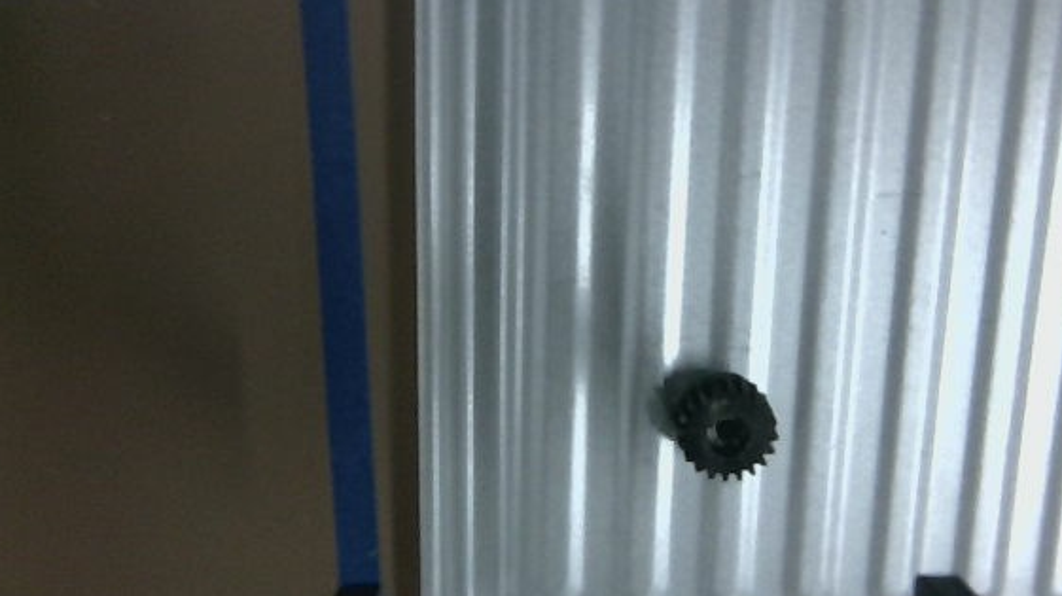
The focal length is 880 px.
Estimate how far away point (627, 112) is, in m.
0.189
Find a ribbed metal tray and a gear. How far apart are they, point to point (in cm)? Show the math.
Ribbed metal tray: pixel (799, 112), depth ~ 18.9 cm
Gear: pixel (724, 420), depth ~ 19.4 cm
Gap across the image ~ 6.9 cm
Depth gap = 19.4 - 18.9 = 0.5 cm
Total distance = sqrt(gap across the image**2 + depth gap**2) = sqrt(6.9**2 + 0.5**2) = 6.9 cm
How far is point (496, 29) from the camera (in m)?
0.185
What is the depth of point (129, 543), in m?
0.209
